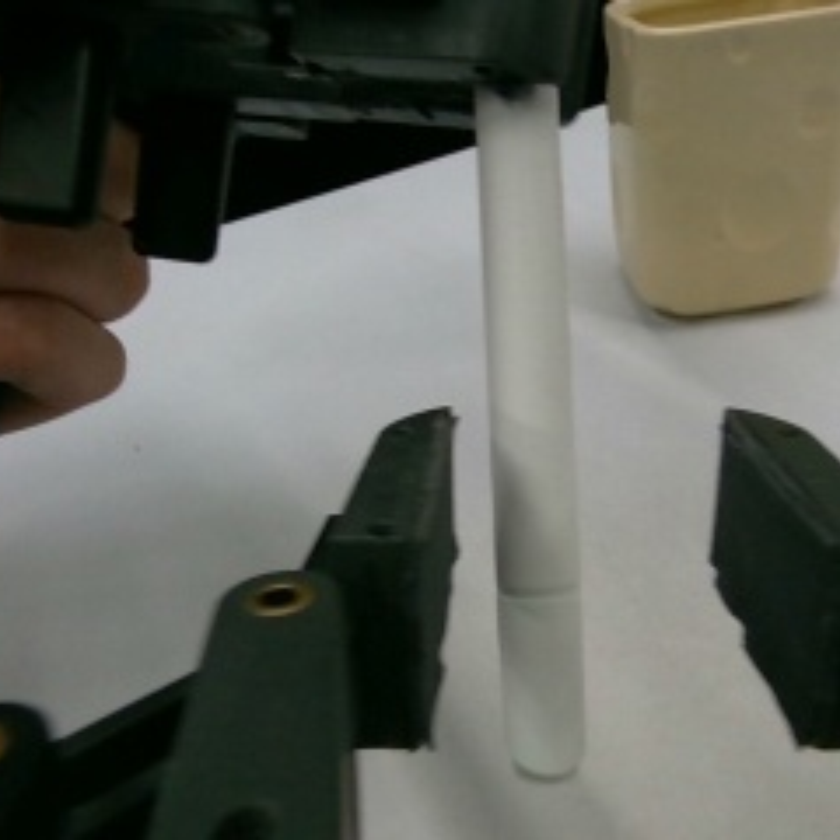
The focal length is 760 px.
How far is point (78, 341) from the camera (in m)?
0.16
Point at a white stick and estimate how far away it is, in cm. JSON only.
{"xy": [530, 344], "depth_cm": 11.0}
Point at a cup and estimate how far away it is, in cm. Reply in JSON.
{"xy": [736, 71], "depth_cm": 24.4}
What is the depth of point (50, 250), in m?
0.14
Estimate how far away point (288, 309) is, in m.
0.36
